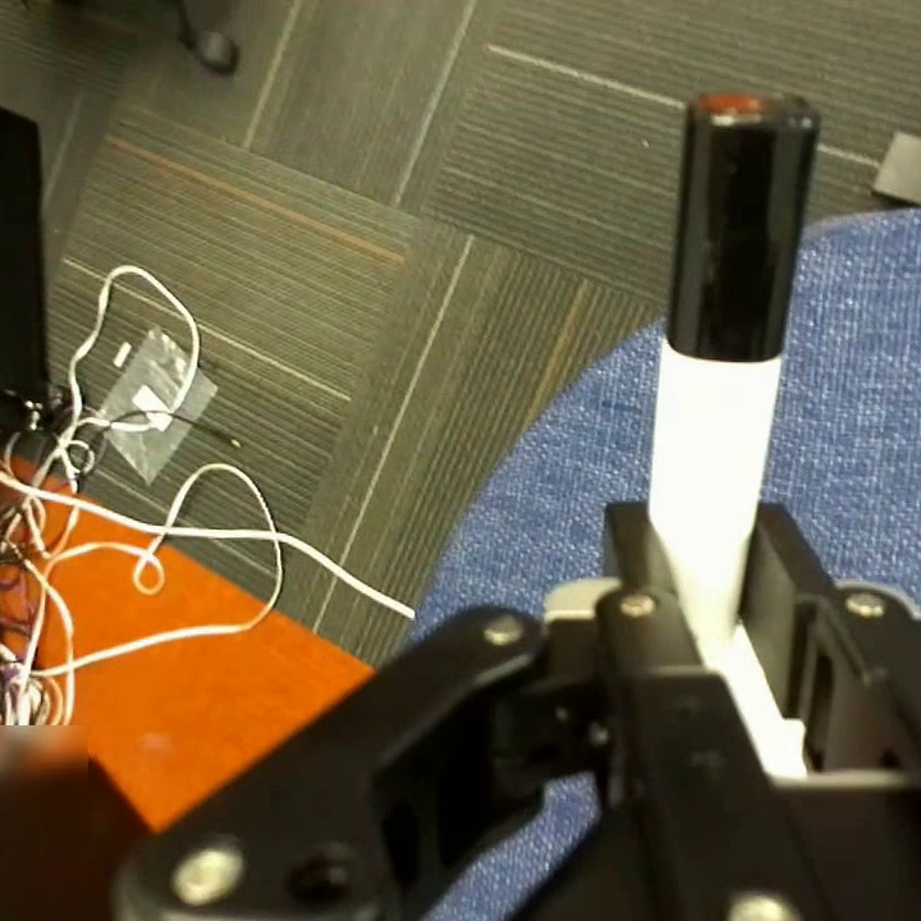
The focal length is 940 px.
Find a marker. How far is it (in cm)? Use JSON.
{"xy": [751, 132], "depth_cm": 12.5}
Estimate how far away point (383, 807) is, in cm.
9.2
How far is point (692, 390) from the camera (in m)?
0.147
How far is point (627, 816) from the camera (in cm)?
9.1
